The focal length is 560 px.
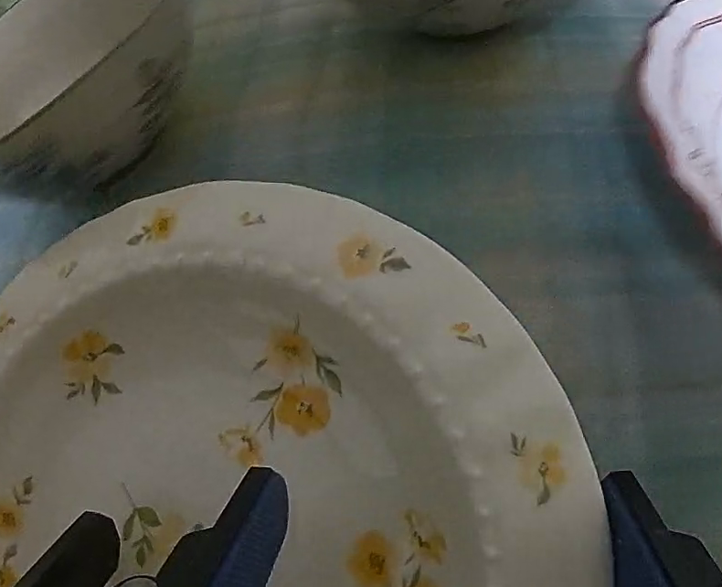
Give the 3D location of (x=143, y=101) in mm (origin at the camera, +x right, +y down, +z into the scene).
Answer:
(-75, -65, 173)

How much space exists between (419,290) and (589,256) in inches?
2.54

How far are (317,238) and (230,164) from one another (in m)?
0.086

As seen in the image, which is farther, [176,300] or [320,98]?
[320,98]

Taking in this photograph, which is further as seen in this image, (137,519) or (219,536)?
(137,519)

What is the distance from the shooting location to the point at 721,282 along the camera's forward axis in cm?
14.4

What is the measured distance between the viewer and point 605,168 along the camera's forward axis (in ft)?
0.561

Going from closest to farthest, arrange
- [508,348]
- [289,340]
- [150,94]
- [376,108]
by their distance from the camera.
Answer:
1. [508,348]
2. [289,340]
3. [150,94]
4. [376,108]

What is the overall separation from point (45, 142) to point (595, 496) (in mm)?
177

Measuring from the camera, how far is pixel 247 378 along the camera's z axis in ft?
0.481

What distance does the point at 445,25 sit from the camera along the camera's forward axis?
0.607 feet

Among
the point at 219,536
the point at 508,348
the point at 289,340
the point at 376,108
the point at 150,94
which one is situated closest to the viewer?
the point at 219,536

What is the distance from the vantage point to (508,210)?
17.0cm

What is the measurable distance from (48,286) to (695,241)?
197 mm

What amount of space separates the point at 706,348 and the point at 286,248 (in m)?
0.117

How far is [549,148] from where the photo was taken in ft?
0.587

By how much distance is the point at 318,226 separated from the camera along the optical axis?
0.140 m

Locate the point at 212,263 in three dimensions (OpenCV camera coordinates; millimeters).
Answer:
(-38, -8, 140)

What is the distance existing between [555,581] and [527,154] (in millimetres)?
136

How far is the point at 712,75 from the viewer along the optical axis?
16.1 centimetres

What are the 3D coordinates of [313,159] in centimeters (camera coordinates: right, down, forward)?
(-1.7, -4.8, 19.7)

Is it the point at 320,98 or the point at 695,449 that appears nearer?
the point at 695,449

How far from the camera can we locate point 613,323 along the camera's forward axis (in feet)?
0.479
